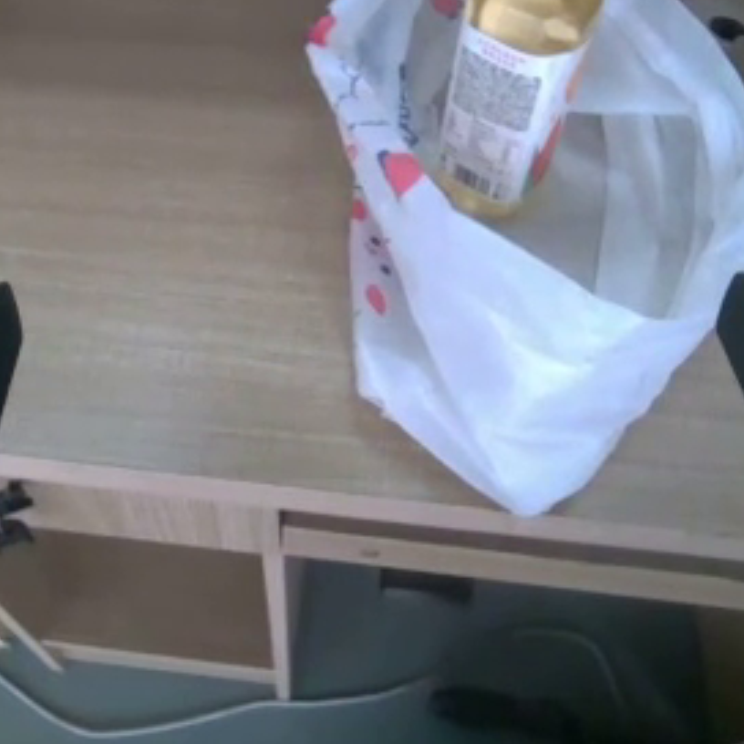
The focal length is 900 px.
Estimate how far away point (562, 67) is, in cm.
42.5
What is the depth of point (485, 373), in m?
0.375
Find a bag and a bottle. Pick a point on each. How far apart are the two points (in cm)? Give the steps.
Bag: pixel (534, 324), depth ≈ 35.2 cm
Bottle: pixel (534, 4), depth ≈ 40.7 cm
Difference in the image plane ≈ 14.8 cm
Depth difference = 40.7 - 35.2 = 5.5 cm
Straight-line distance = √(difference in the image plane² + depth difference²) = √(14.8² + 5.5²) = 15.8 cm
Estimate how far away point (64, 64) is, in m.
0.580
